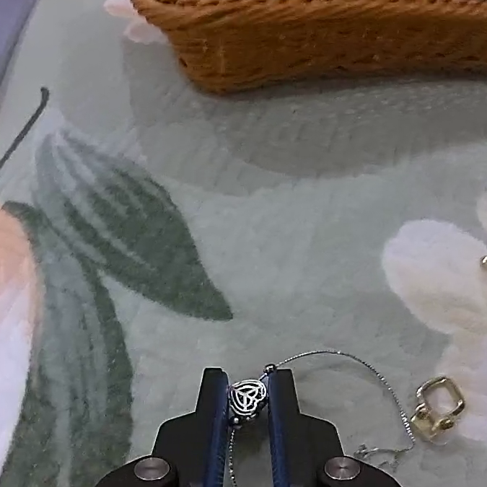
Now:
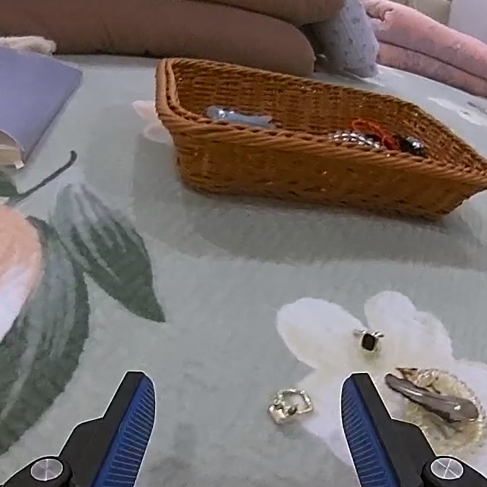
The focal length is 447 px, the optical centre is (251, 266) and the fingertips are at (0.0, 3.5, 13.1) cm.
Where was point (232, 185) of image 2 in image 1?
[262, 76]
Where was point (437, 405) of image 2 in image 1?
out of view
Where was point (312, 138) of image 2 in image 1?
out of view
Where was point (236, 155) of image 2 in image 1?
[262, 38]
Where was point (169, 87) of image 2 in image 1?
out of view
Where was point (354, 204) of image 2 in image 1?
[417, 69]
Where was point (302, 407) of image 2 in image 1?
[452, 404]
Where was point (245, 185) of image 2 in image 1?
[278, 71]
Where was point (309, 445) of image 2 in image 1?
[471, 457]
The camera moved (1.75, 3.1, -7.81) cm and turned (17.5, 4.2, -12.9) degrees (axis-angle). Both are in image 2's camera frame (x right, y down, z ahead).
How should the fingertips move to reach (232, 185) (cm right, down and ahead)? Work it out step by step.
Same point in image 1: (262, 76)
Lens distortion: too large to triangulate
Depth ≈ 31.9 cm
Right of the camera = (x - centre x) × depth / focal length = (232 - 251) × 31.9 / 447 = -1.4 cm
Down from the camera = (y - centre y) × depth / focal length = (185 - 266) × 31.9 / 447 = -5.8 cm
From the fingertips = (right, down, depth) - fingertips = (-1.4, -5.8, 31.9) - (0.0, 3.5, 13.1) = (-1.4, -9.3, 18.8) cm
Between the fingers? no
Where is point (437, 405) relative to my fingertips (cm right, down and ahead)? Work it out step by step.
Same point in image 1: out of view, so can't triangulate
Depth ≈ 19.3 cm
Right of the camera ≈ 8.9 cm
Down from the camera ≈ 6.6 cm
From the fingertips = (right, down, depth) - fingertips = (8.9, 6.6, 19.3) - (0.0, 3.5, 13.1) = (8.9, 3.1, 6.2) cm
Between the fingers? no
